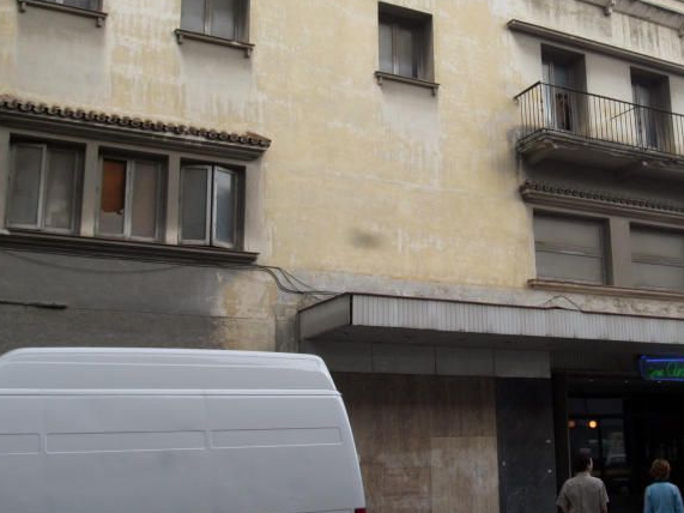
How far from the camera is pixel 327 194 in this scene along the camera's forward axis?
52.7 ft

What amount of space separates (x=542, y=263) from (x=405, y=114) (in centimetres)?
419

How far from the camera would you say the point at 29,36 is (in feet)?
47.8

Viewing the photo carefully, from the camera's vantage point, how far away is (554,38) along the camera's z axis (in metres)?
19.1

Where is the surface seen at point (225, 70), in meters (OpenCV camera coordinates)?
(-2.02, -3.27, 15.81)

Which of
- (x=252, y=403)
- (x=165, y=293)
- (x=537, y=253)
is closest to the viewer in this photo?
(x=252, y=403)

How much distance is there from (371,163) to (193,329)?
4.65m

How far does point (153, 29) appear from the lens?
15439mm

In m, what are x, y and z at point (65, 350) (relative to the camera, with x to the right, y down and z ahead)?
(-2.46, 0.84, 8.23)

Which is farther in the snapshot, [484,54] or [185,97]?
[484,54]

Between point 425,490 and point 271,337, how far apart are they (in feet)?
12.8

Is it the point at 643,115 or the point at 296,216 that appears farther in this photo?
the point at 643,115

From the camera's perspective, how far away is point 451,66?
17.9 m

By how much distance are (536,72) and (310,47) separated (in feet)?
17.3

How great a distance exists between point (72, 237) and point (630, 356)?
11.5 metres

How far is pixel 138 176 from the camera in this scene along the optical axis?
49.0 feet

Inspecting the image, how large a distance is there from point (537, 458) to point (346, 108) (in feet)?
25.0

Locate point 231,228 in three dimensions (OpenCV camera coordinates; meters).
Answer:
(-1.86, -0.48, 15.39)

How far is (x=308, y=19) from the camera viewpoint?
1672cm

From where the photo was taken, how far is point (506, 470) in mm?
16404

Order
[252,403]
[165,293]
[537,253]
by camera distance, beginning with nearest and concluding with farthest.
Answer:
[252,403]
[165,293]
[537,253]

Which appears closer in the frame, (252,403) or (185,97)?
(252,403)

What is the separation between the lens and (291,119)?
633 inches
